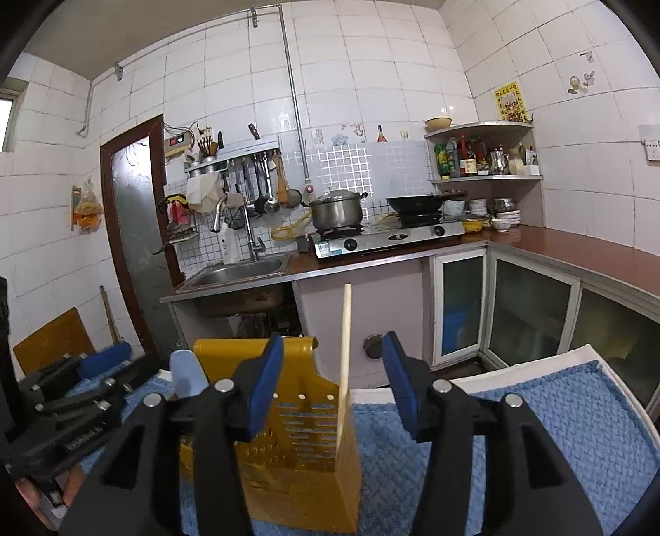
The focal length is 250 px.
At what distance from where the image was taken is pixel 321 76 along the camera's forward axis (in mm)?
1268

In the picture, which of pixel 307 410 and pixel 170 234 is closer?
pixel 307 410

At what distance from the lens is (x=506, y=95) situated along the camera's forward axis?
1044 millimetres

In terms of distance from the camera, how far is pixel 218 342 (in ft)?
0.597

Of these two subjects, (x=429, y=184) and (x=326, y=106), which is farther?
(x=429, y=184)

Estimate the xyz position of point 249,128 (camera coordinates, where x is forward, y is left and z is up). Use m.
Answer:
(1.302, 0.486, 0.858)

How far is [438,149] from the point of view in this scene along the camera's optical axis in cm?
141.0

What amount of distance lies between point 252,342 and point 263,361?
9.2cm

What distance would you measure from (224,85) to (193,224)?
0.945 meters

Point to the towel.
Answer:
(574, 426)

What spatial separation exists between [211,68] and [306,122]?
0.829 metres

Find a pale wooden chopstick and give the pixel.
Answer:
[345,371]

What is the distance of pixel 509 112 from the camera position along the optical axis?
1.087m

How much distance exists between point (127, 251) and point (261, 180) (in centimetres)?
116.6

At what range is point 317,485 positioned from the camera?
0.326 feet

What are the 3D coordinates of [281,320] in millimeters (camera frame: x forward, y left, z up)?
(1485, 291, -297)

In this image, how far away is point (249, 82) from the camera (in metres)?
1.229

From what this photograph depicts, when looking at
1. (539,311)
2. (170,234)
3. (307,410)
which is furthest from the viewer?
(170,234)

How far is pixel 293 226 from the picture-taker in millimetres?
1430
